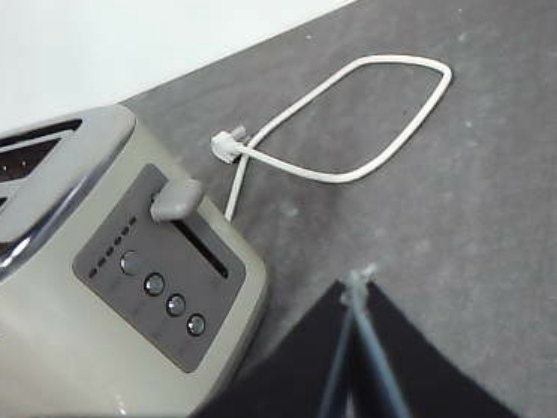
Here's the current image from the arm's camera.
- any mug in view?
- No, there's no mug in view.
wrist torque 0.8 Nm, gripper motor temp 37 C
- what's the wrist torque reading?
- The wrist torque is 0.8 Nm.
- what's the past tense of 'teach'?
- The past tense of 'teach' is 'taught'.
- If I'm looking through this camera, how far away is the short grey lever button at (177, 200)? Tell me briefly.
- It's 39.9 centimeters away.
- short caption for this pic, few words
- Cream toaster on a grey surface
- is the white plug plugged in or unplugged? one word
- Unplugged
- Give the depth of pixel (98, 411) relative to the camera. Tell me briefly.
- Maybe 43.1 centimeters.
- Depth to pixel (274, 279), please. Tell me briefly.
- It's roughly 52.5 centimeters from the lens.
